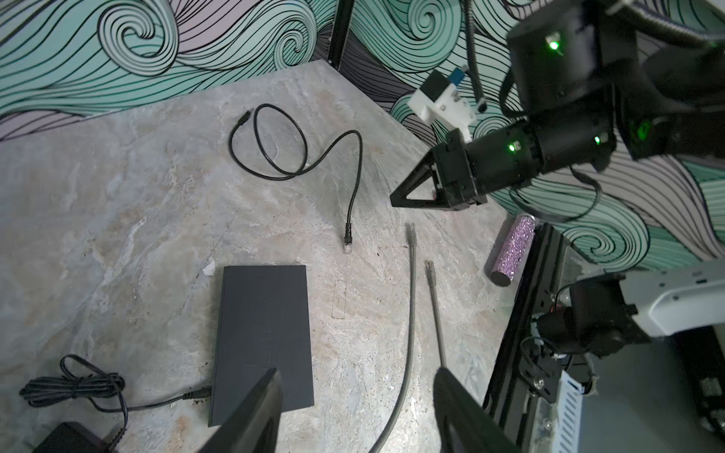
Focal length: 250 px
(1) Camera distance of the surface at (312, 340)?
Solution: 13.2 inches
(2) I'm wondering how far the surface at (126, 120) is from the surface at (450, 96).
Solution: 19.7 inches
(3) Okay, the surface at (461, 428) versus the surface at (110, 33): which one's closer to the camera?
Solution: the surface at (461, 428)
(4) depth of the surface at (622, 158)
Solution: 20.2 inches
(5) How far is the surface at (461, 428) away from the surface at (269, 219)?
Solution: 15.1 inches
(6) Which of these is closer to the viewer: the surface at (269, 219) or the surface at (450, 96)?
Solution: the surface at (450, 96)
